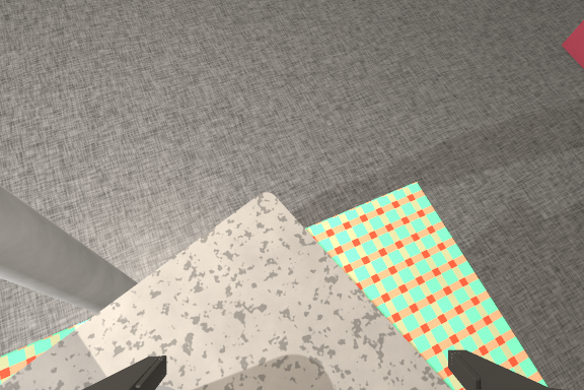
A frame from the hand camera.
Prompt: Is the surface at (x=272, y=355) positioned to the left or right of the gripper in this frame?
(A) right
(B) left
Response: B

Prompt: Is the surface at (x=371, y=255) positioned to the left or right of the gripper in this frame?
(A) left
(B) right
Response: B

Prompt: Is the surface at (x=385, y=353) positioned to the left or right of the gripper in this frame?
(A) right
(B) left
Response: A

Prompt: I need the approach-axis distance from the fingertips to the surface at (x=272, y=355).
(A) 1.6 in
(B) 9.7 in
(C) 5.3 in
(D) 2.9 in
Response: B

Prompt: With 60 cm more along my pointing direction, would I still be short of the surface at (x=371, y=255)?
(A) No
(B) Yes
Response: A

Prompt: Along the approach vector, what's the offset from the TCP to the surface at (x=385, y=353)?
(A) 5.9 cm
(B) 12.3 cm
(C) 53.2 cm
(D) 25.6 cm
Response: D

